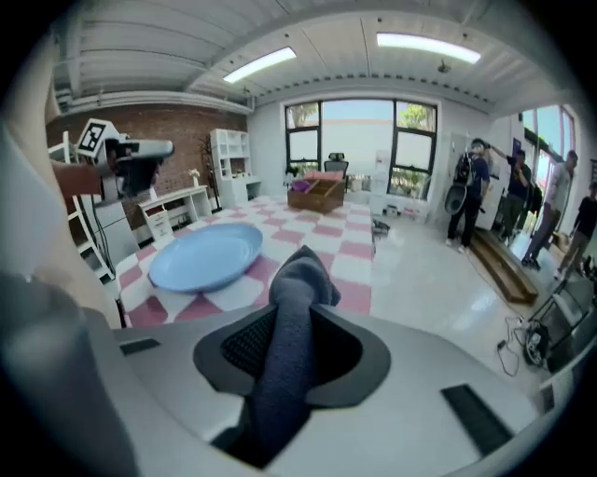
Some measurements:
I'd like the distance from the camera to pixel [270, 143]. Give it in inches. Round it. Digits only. 130
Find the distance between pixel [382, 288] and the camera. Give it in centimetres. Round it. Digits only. 116
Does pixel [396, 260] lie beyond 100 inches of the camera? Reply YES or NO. NO
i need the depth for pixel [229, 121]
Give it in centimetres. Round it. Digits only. 279
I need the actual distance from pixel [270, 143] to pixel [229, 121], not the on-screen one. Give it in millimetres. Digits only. 1223
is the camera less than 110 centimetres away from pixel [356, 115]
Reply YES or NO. NO
